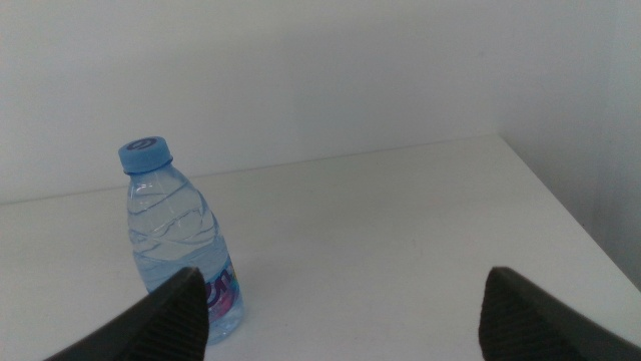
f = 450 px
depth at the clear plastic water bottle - 31 cm
